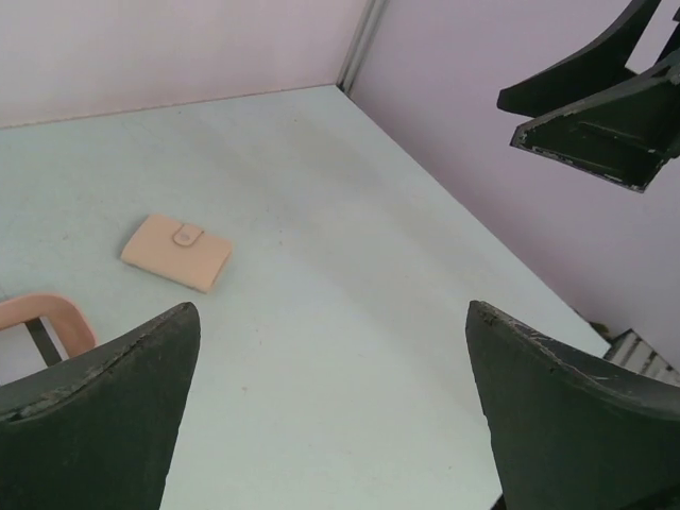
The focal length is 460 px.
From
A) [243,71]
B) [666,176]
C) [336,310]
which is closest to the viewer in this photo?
[336,310]

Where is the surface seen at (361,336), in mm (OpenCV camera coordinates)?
(26, 100, 561)

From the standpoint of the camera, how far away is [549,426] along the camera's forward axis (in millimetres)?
91

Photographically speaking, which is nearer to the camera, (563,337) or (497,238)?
(563,337)

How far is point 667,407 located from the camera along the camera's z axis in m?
0.063

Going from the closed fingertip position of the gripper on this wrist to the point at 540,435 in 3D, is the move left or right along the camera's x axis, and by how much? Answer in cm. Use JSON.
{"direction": "right", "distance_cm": 4.5}

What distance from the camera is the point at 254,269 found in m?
0.568

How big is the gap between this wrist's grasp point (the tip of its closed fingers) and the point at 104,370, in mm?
75

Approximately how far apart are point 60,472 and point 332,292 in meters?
0.514

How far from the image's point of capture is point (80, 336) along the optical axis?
1.375 ft

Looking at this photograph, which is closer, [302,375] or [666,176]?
[302,375]

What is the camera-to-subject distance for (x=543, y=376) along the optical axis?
9.4 cm

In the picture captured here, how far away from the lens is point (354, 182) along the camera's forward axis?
0.751 metres

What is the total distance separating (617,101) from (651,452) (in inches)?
9.83

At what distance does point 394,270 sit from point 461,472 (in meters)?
0.273

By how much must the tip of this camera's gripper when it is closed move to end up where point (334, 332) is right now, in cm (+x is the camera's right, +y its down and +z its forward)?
(-0.5, 7.4, 40.0)

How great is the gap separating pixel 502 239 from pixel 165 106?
0.635 metres

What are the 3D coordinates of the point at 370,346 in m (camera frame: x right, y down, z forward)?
(0.036, 0.111, 0.554)

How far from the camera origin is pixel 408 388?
53.6 centimetres

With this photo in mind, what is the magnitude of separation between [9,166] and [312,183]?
39.4 cm

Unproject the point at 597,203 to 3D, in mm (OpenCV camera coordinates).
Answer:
(413, -83, 730)

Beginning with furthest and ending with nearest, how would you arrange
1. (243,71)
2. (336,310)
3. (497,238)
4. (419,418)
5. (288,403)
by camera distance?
(497,238), (243,71), (336,310), (419,418), (288,403)

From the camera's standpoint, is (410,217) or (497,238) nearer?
(410,217)

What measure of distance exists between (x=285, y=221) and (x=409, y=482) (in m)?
0.362

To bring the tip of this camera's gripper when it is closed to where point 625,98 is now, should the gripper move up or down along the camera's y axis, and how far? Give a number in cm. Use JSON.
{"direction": "up", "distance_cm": 10.5}

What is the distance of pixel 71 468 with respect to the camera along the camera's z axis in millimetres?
77

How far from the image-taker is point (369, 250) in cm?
66.2
